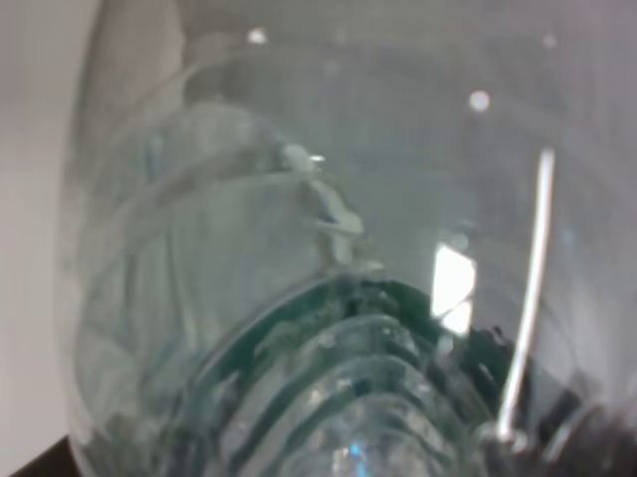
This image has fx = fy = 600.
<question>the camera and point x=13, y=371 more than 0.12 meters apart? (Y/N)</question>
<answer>Y</answer>
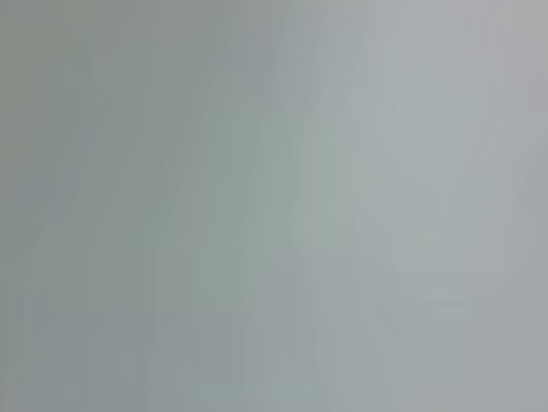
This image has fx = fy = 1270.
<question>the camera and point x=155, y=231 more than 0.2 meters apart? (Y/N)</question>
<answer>Y</answer>
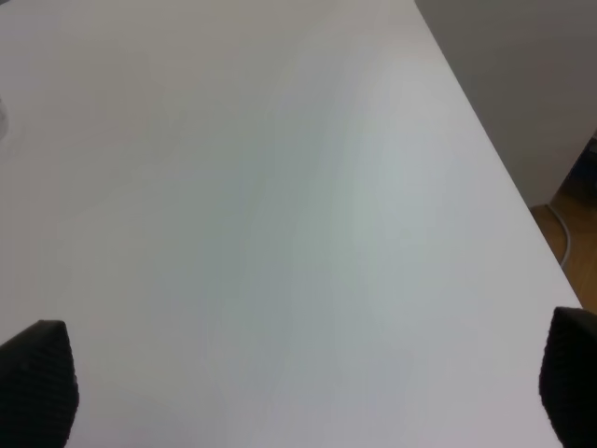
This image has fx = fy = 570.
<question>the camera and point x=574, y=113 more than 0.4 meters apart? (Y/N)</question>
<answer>Y</answer>
